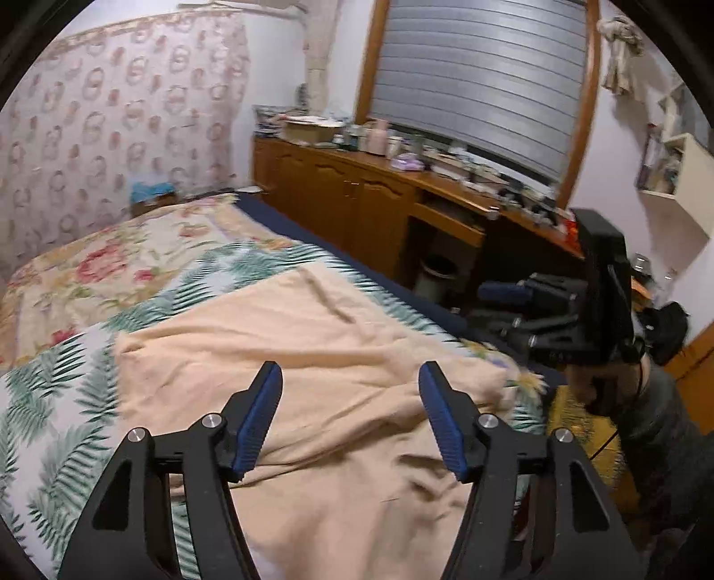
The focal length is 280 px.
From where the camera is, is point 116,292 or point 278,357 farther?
point 116,292

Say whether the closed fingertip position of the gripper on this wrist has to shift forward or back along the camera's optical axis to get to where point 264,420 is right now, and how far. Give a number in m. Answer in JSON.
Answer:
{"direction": "back", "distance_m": 0.041}

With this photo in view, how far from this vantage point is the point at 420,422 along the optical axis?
0.22 meters

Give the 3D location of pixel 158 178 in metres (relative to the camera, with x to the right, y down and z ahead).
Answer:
(-1.312, -0.823, 1.417)

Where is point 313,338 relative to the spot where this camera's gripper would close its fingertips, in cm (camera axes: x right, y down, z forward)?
(-4.0, 0.8, 16.5)

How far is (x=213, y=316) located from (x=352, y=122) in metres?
1.83

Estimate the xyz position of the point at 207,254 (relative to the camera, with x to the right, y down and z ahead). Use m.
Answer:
(-0.472, -0.148, 0.819)

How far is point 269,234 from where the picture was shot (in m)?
1.02

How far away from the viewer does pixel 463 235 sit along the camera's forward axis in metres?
1.10

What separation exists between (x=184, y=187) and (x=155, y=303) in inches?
70.12

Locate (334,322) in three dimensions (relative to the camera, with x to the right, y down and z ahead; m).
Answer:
(-0.018, 0.026, 0.312)

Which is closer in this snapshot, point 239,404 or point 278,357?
point 239,404

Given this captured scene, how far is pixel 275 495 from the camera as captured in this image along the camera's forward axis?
6.38 inches

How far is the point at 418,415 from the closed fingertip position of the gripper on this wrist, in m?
0.12

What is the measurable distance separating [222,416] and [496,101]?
5.666 ft

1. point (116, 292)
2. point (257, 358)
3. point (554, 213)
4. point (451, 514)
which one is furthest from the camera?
point (554, 213)

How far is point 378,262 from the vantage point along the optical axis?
1.48 metres

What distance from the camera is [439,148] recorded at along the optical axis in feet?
4.68

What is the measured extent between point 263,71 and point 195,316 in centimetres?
219.8

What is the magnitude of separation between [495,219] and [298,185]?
135.8cm

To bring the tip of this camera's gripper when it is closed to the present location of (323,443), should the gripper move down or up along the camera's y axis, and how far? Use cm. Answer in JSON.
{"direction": "down", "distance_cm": 7.9}

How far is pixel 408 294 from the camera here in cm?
83.9

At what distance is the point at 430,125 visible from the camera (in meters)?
1.39

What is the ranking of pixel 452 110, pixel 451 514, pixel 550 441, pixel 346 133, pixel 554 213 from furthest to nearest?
pixel 346 133
pixel 452 110
pixel 554 213
pixel 451 514
pixel 550 441

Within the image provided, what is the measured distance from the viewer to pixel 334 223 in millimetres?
1600

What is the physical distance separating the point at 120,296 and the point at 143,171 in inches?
50.76
